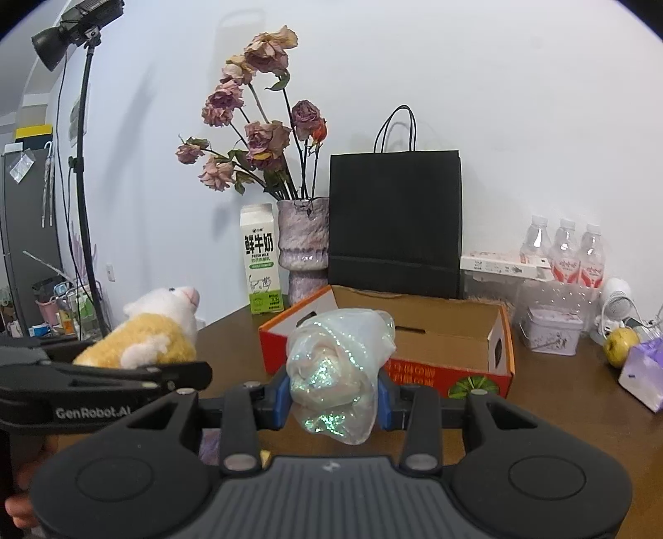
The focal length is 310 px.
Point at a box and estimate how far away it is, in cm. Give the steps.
Position in the image: (256, 217)
Opposite edges: (255, 204), (266, 311)
Span in pixels = sqrt((266 - 255)^2 + (311 - 204)^2) = 108 px
True span: about 23.6 cm
Distance = focal length * true span / span in pixels = 310 * 23.6 / 108 = 67.7 cm
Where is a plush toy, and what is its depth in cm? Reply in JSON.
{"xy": [157, 332], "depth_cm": 16.1}
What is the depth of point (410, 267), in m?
0.54
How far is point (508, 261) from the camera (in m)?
0.43
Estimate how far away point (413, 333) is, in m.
0.54
